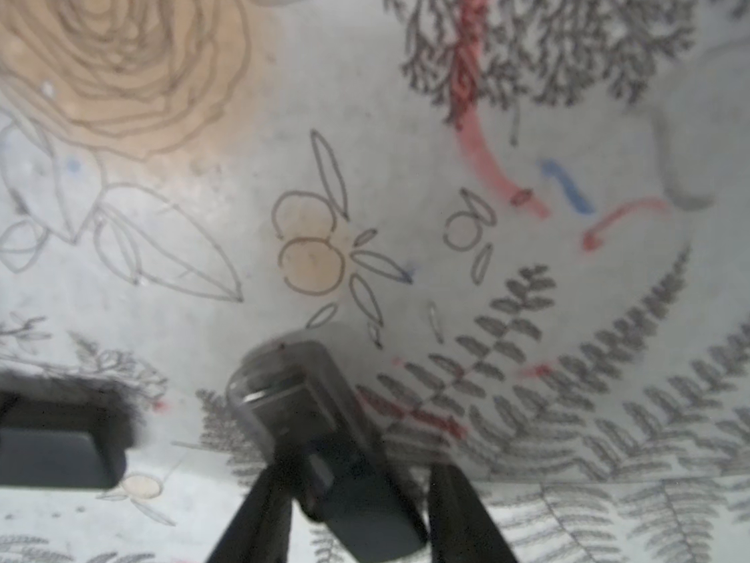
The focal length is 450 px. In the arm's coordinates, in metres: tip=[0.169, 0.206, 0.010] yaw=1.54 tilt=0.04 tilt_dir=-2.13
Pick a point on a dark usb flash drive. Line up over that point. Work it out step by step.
Dark usb flash drive: pixel (313, 424)
Spot straight below the gripper: (362, 490)
Gap right in the image ≈ -0.009 m
Gap up in the image ≈ 0.025 m
Image right, in the arm's axes = (cos(yaw), sin(yaw)) = (cos(1.54), sin(1.54)) = (0.031, 1.000)
Image up, in the arm's axes = (-sin(yaw), cos(yaw)) = (-1.000, 0.031)
Move = gap right × image right + gap up × image up = -0.009 × (0.031, 1.000) + 0.025 × (-1.000, 0.031) = (-0.025, -0.008) m
Target = tip + move = (0.169, 0.206) + (-0.025, -0.008) = (0.144, 0.198) m
Distance to move = √((-0.025)² + (-0.008)²) = 0.026 m
Already lined up (within 0.02 m)? 0.026 ≥ 0.02, so no
